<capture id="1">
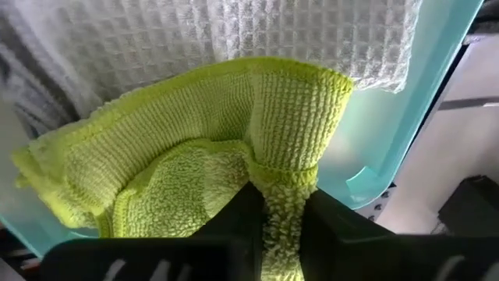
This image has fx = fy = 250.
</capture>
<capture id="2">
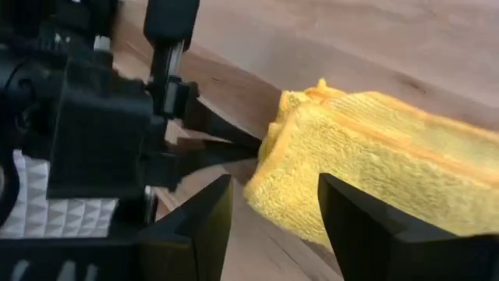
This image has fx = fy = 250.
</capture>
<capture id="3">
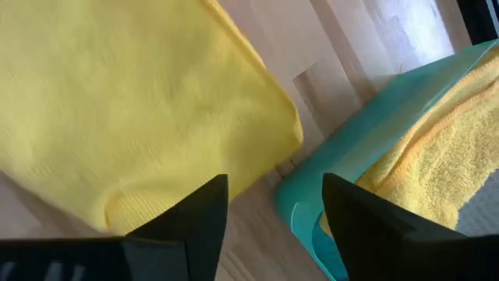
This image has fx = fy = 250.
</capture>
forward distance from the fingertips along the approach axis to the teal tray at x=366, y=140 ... 5 cm
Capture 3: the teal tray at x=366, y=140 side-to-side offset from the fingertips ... Right: 6 cm
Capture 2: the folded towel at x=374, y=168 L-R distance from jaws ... Right: 6 cm
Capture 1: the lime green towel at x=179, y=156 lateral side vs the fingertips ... Left
